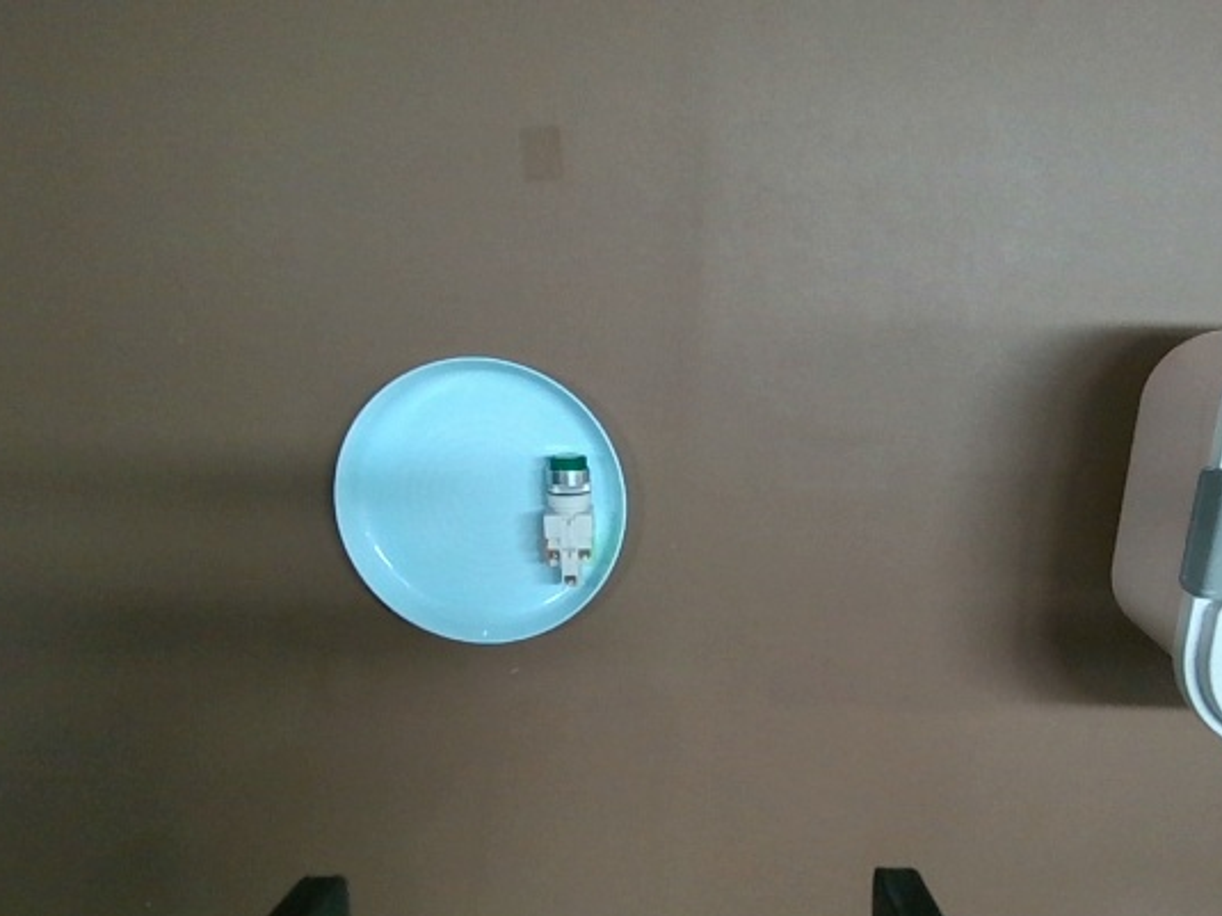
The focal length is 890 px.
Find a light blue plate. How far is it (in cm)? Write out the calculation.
Location: (448, 446)
Edge pixels: (336, 501), (624, 501)
Size in the image = 624 - 336 = 288 px
Real size: about 18.5 cm
Depth = focal length * real size / size in the image = 890 * 18.5 / 288 = 57.2 cm
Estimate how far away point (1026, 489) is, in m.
0.579
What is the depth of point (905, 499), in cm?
58.1
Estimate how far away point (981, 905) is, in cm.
66.0
